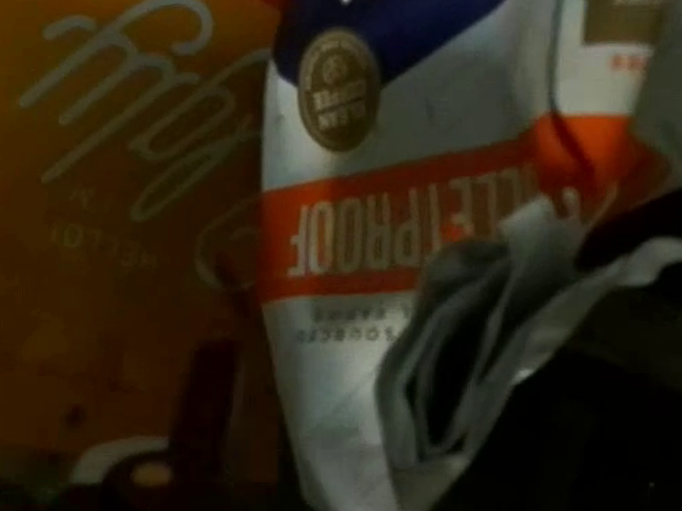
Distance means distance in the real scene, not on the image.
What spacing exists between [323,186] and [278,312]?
0.081 ft

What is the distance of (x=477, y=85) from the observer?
0.521 feet

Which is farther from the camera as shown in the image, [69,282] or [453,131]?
[69,282]

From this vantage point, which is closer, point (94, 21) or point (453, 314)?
point (453, 314)

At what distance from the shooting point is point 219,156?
0.23 metres

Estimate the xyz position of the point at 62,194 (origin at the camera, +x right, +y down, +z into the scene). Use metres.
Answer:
(-0.059, -0.013, 0.212)

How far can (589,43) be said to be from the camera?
0.474 feet

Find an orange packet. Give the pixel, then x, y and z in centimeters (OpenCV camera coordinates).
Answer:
[28,179], at (-6.5, -1.6, 20.8)

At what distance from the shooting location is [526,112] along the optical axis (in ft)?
0.49

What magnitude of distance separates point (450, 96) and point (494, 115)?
0.034ft

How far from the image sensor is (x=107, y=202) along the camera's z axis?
21.7 cm

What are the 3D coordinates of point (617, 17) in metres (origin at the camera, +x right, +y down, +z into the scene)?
(0.039, -0.034, 0.143)

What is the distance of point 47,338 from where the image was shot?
0.21 meters

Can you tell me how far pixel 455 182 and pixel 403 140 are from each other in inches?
0.58

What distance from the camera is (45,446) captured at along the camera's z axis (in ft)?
0.69

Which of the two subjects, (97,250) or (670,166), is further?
(97,250)

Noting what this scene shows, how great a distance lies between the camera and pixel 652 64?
0.15 metres

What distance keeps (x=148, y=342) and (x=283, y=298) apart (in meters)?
0.05
